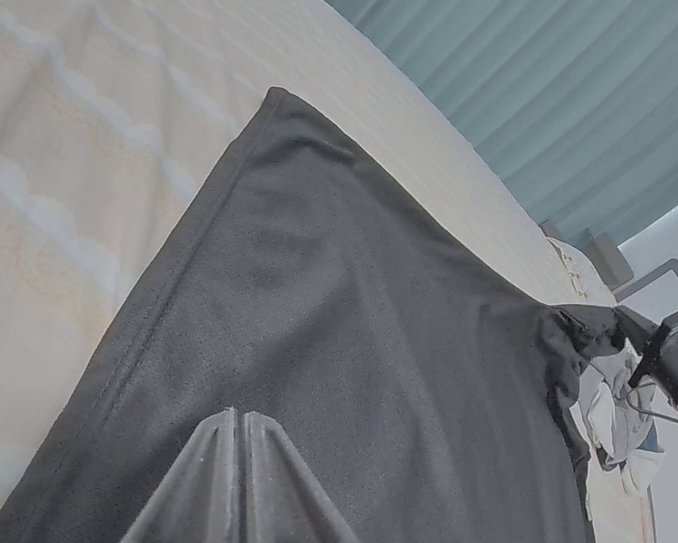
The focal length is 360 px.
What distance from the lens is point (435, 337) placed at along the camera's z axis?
0.827 feet

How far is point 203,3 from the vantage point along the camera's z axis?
0.315 m

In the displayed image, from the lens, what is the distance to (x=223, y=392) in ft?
0.429

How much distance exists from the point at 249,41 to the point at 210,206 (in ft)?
0.905

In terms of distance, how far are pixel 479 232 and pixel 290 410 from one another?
504mm

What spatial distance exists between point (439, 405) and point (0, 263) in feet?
0.773

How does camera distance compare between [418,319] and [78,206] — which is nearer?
[78,206]

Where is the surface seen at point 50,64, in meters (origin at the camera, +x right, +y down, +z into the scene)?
(-0.152, -0.114, 0.132)

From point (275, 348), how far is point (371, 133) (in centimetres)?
35.3

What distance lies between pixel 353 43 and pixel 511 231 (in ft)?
1.946

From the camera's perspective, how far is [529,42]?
1244 millimetres

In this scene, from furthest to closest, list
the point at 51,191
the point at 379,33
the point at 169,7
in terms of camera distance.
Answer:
the point at 379,33 → the point at 169,7 → the point at 51,191

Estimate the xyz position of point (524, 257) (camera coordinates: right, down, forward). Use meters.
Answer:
(0.421, -0.026, 0.797)

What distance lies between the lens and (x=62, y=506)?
7.3 centimetres

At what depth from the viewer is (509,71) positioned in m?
1.328

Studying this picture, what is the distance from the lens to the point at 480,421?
24.1 cm

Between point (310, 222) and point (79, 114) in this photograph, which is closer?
point (79, 114)

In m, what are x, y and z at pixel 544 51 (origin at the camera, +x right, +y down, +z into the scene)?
(0.891, -0.842, 1.252)

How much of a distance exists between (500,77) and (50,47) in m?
1.625

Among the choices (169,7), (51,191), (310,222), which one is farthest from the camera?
(169,7)

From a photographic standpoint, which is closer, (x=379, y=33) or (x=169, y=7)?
(x=169, y=7)

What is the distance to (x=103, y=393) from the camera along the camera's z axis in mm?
99

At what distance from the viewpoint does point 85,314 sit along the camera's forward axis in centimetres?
10.7
